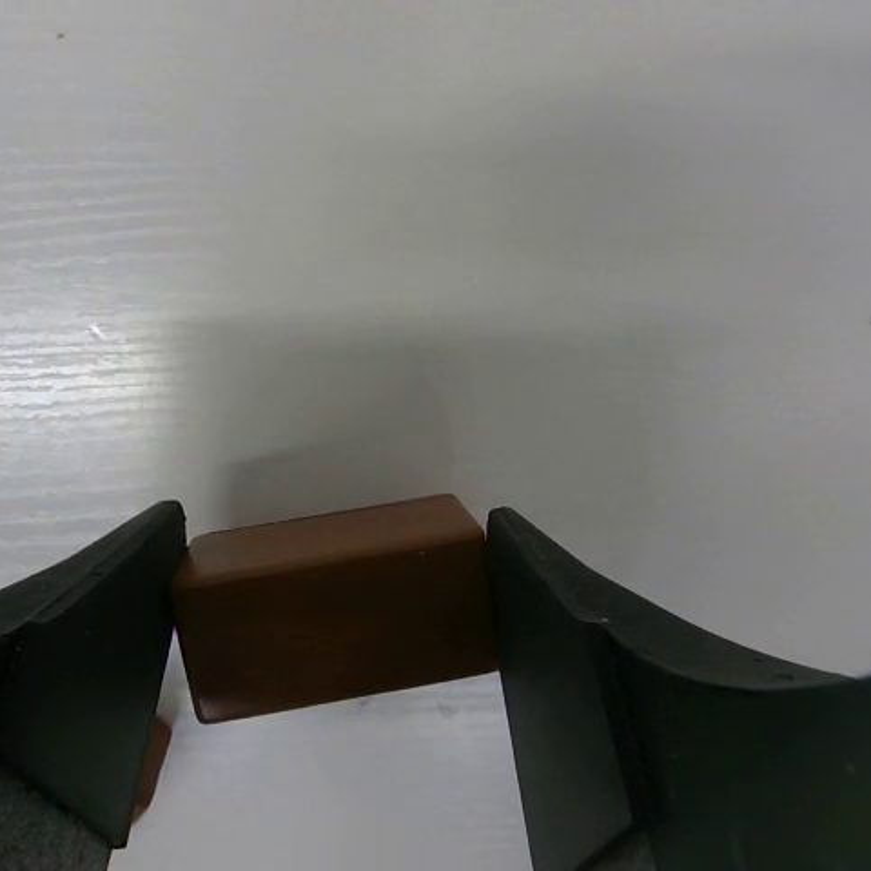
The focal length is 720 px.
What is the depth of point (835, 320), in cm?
17.0
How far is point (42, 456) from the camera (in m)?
0.162
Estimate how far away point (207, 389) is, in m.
0.162
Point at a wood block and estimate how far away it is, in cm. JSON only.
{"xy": [303, 612], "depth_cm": 13.1}
